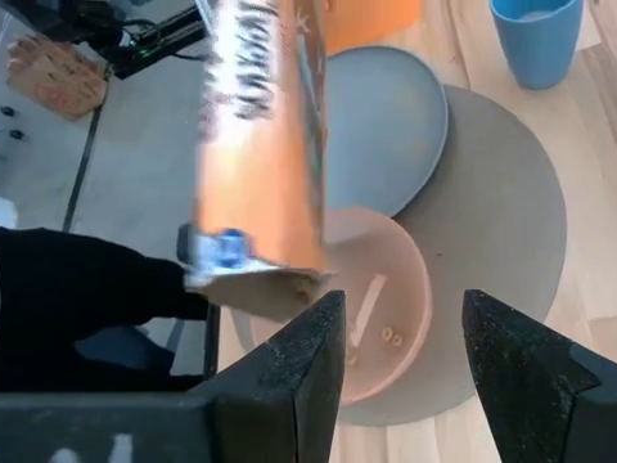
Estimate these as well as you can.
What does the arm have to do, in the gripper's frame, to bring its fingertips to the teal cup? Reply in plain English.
I'd say 12.9 cm right, 9.9 cm up and 28.7 cm forward.
